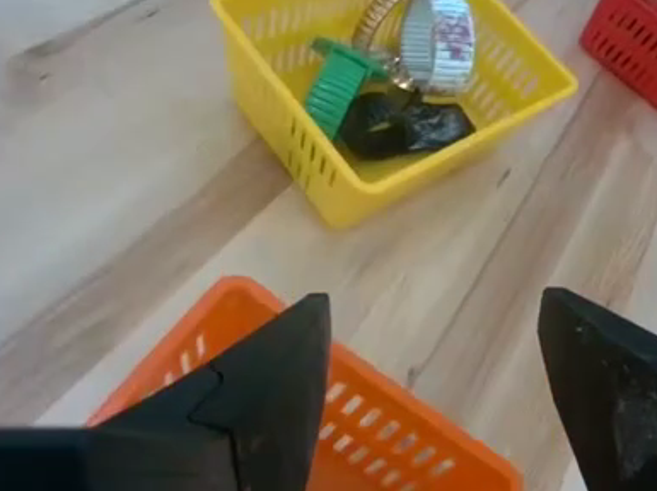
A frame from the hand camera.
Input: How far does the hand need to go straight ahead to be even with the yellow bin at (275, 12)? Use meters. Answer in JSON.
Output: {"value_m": 0.177}
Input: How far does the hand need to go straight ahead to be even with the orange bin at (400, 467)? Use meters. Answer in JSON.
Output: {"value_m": 0.049}
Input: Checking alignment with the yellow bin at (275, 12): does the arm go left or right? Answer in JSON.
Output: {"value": "left"}
